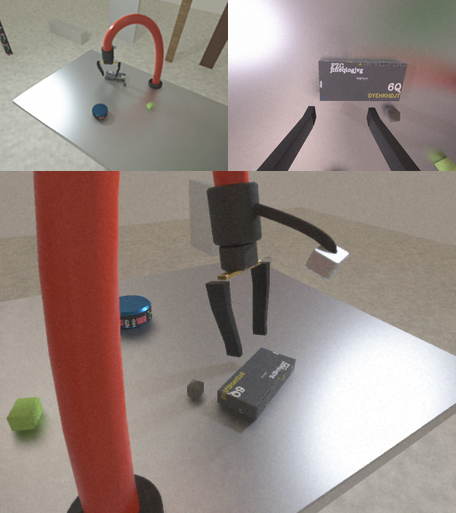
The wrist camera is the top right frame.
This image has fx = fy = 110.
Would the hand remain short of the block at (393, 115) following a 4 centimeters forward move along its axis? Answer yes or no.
no
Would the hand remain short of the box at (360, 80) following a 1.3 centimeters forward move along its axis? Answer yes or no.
yes
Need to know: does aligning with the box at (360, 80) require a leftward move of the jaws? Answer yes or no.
no
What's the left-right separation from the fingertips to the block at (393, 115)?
0.092 meters to the right
